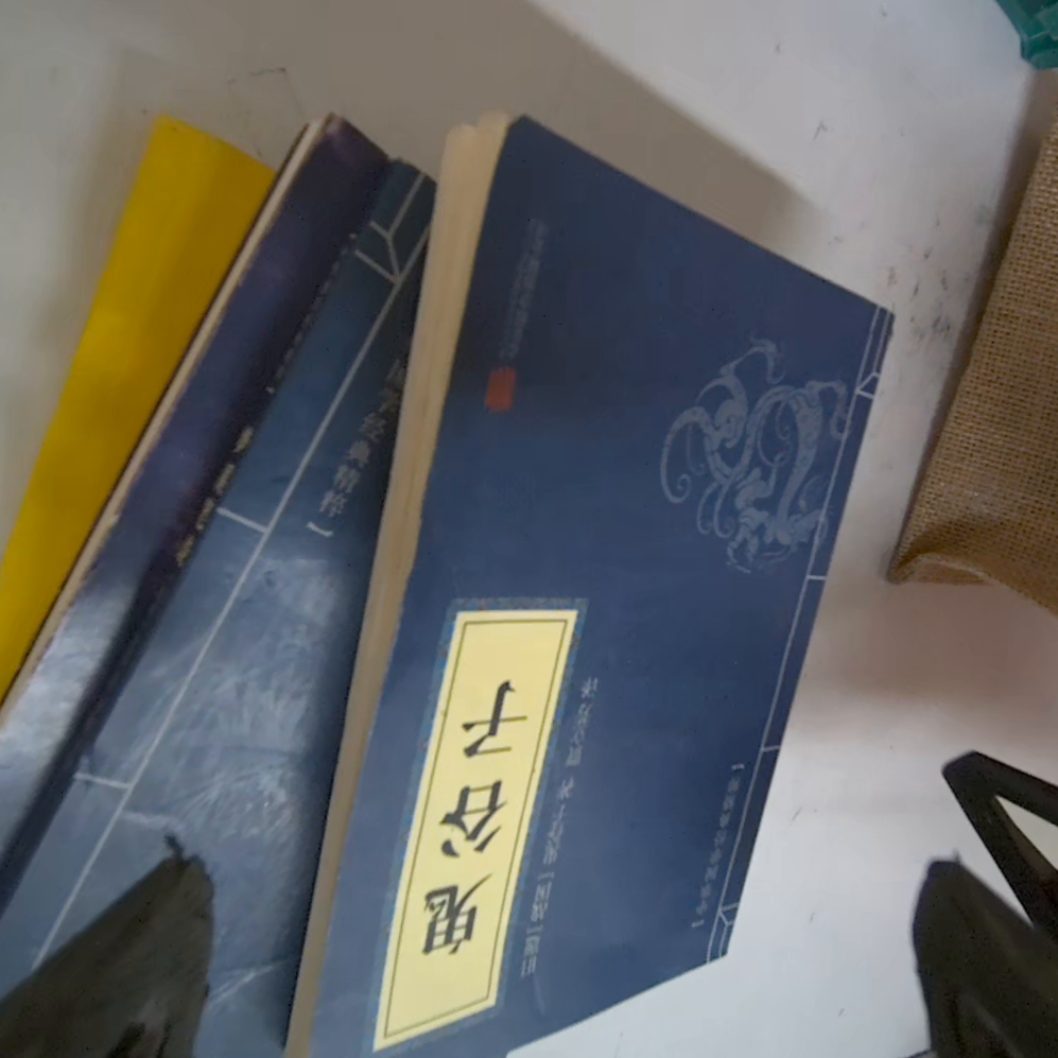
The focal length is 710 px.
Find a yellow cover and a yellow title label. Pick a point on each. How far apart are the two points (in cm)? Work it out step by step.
Yellow cover: pixel (202, 187), depth ≈ 13.1 cm
Yellow title label: pixel (506, 651), depth ≈ 14.3 cm
Difference in the image plane ≈ 10.0 cm
Depth difference = 14.3 − 13.1 = 1.2 cm
Distance = √(difference in the image plane² + depth difference²) = √(10.0² + 1.2²) = 10.1 cm
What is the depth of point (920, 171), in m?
0.254
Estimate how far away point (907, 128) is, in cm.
24.5
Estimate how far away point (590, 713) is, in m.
0.162
